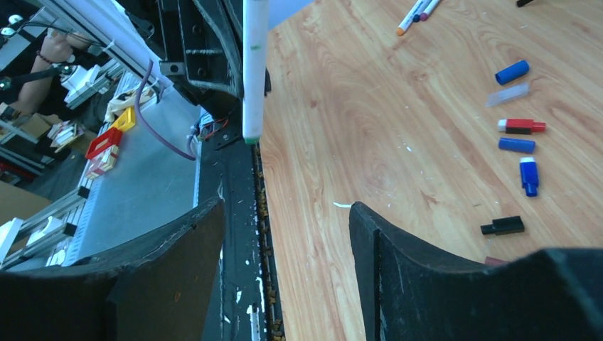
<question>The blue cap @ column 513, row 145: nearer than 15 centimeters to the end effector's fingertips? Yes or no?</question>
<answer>No.</answer>
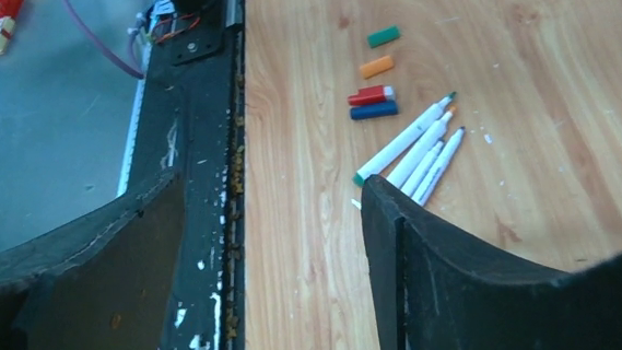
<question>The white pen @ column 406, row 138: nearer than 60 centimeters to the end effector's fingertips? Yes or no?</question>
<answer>Yes.</answer>
